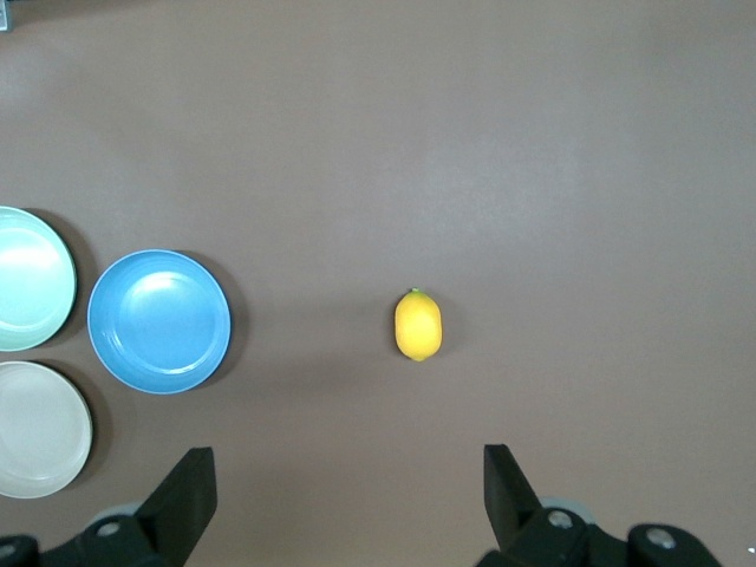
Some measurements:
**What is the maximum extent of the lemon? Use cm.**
9 cm

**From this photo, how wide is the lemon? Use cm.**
6 cm

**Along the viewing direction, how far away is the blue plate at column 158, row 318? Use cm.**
63 cm

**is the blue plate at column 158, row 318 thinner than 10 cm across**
No

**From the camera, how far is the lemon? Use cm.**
55 cm

